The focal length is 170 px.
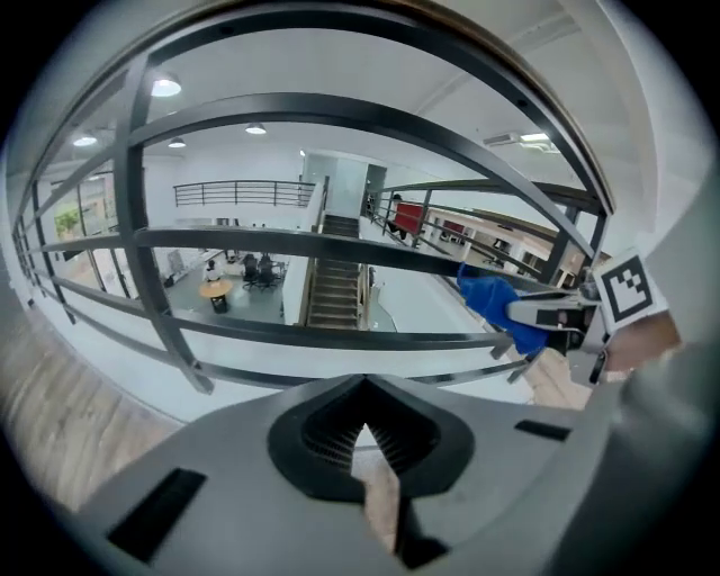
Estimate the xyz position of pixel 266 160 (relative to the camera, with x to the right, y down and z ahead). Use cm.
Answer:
(-337.1, -452.8, 463.5)

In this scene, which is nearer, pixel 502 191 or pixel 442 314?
pixel 502 191

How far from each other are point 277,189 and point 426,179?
5.352 metres

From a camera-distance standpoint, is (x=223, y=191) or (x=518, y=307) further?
(x=223, y=191)

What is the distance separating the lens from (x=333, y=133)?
4249mm

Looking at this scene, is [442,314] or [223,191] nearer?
[442,314]

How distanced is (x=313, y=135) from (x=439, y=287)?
605.8cm

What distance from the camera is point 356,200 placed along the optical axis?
23.088 ft

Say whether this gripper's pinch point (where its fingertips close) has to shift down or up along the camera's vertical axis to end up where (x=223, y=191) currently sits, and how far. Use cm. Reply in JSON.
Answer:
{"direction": "up", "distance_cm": 361.5}

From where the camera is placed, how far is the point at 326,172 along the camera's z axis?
20.801ft

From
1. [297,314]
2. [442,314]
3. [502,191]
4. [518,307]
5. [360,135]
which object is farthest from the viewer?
[360,135]

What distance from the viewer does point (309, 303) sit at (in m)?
4.135

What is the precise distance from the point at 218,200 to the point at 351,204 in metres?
5.404

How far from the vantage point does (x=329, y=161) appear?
6.130 m

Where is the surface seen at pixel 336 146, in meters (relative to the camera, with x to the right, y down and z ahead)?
(-0.820, -4.634, 4.535)

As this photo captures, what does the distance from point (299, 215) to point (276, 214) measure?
878 millimetres

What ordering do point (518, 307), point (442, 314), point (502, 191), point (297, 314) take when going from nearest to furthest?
point (518, 307), point (502, 191), point (442, 314), point (297, 314)

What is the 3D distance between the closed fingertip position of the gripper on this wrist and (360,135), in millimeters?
6579

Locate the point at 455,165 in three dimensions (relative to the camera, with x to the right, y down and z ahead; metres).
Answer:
(3.408, -4.532, 4.965)

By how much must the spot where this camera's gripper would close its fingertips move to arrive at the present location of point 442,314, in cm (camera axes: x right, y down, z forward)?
(57.1, 13.0, 103.7)

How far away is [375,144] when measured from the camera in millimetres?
4573

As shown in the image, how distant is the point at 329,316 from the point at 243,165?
613.8 centimetres

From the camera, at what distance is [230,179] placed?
4.616 m

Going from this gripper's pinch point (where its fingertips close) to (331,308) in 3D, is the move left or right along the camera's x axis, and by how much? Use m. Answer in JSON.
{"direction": "left", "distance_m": 0.785}

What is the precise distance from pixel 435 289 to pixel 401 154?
5.705 meters

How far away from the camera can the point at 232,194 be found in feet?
15.784

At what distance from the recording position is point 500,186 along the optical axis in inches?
29.27
